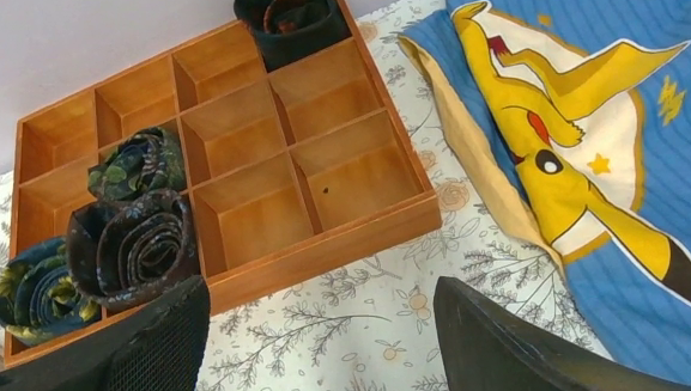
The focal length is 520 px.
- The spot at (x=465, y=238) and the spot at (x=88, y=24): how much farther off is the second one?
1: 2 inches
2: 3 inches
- 2
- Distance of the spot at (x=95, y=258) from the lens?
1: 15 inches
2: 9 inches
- 1
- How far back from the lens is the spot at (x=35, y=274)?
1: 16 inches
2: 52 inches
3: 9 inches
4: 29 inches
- 1
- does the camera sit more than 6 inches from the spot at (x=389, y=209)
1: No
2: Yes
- 2
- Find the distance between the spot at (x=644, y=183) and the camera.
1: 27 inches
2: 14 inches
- 2
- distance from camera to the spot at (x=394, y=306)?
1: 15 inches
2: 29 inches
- 1
